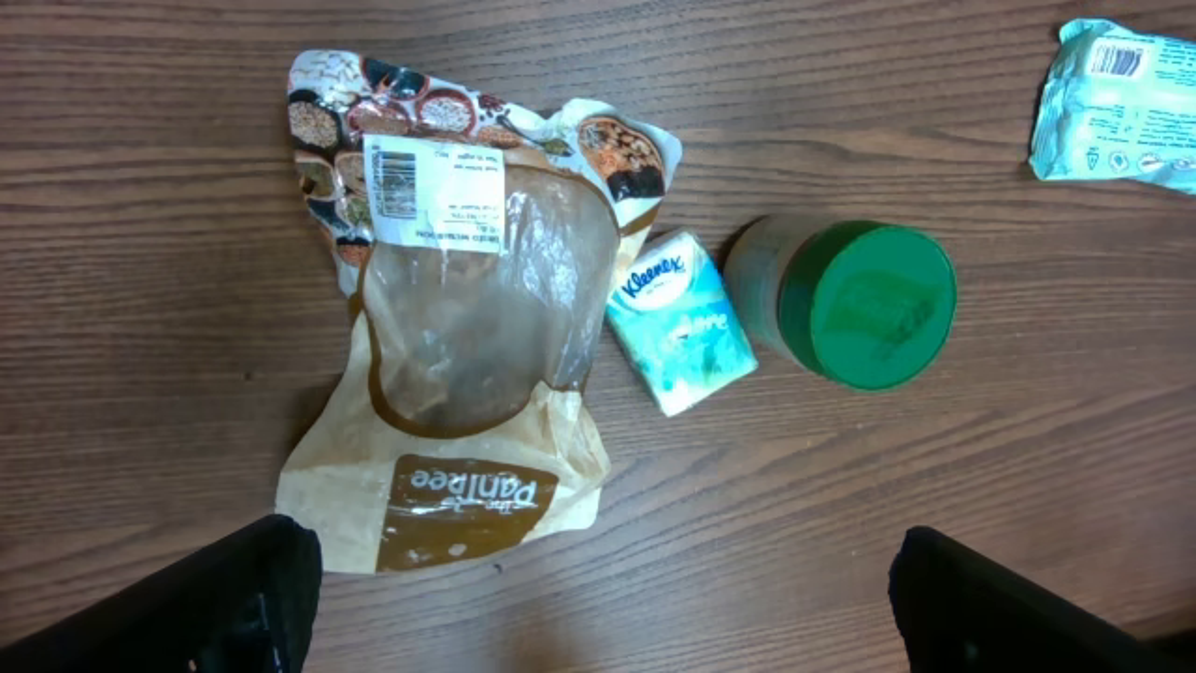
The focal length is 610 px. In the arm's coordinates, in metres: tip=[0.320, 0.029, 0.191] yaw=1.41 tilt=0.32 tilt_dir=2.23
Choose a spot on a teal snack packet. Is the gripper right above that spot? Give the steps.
Teal snack packet: at (1114, 131)
Spot straight below the gripper: (511, 334)
Gap right in the image ≈ 0.315 m
Gap up in the image ≈ 0.092 m
Image right, in the arm's axes = (cos(yaw), sin(yaw)) = (cos(1.41), sin(1.41)) = (0.160, 0.987)
Image up, in the arm's axes = (-sin(yaw), cos(yaw)) = (-0.987, 0.160)
Move = gap right * image right + gap up * image up = 0.315 * (0.160, 0.987) + 0.092 * (-0.987, 0.160) = (-0.040, 0.326) m
Goal = tip + move = (0.320, 0.029) + (-0.040, 0.326) = (0.280, 0.355) m
Distance to move = sqrt((-0.040)^2 + 0.326^2) = 0.328 m
Lined up (within 0.02 m)? 0.328 >= 0.02, so no
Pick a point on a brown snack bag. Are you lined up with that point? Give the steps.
Brown snack bag: at (483, 202)
Spot straight below the gripper: (511, 334)
Gap right in the image ≈ -0.010 m
Gap up in the image ≈ 0.052 m
Image right, in the arm's axes = (cos(yaw), sin(yaw)) = (cos(1.41), sin(1.41)) = (0.160, 0.987)
Image up, in the arm's axes = (-sin(yaw), cos(yaw)) = (-0.987, 0.160)
Move = gap right * image right + gap up * image up = -0.010 * (0.160, 0.987) + 0.052 * (-0.987, 0.160) = (-0.053, -0.002) m
Goal = tip + move = (0.320, 0.029) + (-0.053, -0.002) = (0.267, 0.027) m
Distance to move = sqrt((-0.053)^2 + (-0.002)^2) = 0.053 m
Lined up (within 0.02 m)? 0.053 >= 0.02, so no
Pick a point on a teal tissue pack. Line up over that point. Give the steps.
Teal tissue pack: at (669, 311)
Spot straight below the gripper: (511, 334)
Gap right in the image ≈ 0.072 m
Gap up in the image ≈ 0.005 m
Image right, in the arm's axes = (cos(yaw), sin(yaw)) = (cos(1.41), sin(1.41)) = (0.160, 0.987)
Image up, in the arm's axes = (-sin(yaw), cos(yaw)) = (-0.987, 0.160)
Move = gap right * image right + gap up * image up = 0.072 * (0.160, 0.987) + 0.005 * (-0.987, 0.160) = (0.007, 0.072) m
Goal = tip + move = (0.320, 0.029) + (0.007, 0.072) = (0.327, 0.101) m
Distance to move = sqrt(0.007^2 + 0.072^2) = 0.072 m
Lined up to begin with (within 0.02 m)? 0.072 >= 0.02, so no
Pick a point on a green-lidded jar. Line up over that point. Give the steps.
Green-lidded jar: at (845, 290)
Spot straight below the gripper: (511, 334)
Gap right in the image ≈ 0.122 m
Gap up in the image ≈ 0.021 m
Image right, in the arm's axes = (cos(yaw), sin(yaw)) = (cos(1.41), sin(1.41)) = (0.160, 0.987)
Image up, in the arm's axes = (-sin(yaw), cos(yaw)) = (-0.987, 0.160)
Move = gap right * image right + gap up * image up = 0.122 * (0.160, 0.987) + 0.021 * (-0.987, 0.160) = (-0.001, 0.124) m
Goal = tip + move = (0.320, 0.029) + (-0.001, 0.124) = (0.319, 0.153) m
Distance to move = sqrt((-0.001)^2 + 0.124^2) = 0.124 m
Lined up to begin with (within 0.02 m)? 0.124 >= 0.02, so no
